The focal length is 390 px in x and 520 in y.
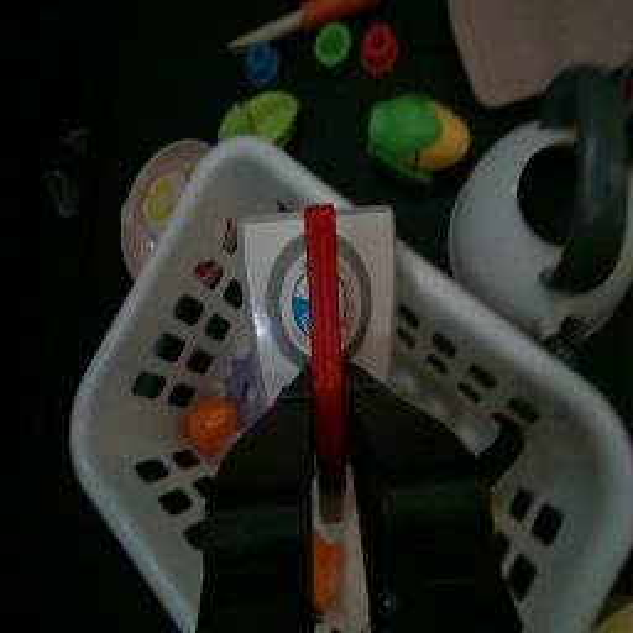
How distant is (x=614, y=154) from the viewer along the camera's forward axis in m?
0.152

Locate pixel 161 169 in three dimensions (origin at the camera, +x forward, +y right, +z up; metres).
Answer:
(0.325, -0.131, 0.095)

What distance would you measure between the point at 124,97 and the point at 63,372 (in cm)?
19.9

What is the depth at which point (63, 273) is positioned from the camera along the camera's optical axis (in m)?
0.335

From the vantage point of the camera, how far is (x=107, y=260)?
0.337 m

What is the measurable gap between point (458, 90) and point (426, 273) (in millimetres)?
157

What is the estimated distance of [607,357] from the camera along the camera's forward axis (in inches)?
8.86

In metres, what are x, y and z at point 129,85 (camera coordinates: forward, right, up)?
(0.368, -0.180, 0.169)

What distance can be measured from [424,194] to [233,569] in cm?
24.1

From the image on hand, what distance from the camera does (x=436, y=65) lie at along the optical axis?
0.284 meters

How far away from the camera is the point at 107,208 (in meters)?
0.346

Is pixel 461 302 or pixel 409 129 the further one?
pixel 409 129

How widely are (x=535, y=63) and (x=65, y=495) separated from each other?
0.427m

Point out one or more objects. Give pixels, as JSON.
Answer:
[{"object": "white plastic basket", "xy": [149, 424]}]

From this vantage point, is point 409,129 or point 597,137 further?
point 409,129

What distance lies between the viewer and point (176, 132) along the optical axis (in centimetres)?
34.5

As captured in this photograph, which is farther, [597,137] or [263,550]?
[597,137]

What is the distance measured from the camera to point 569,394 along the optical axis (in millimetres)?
156
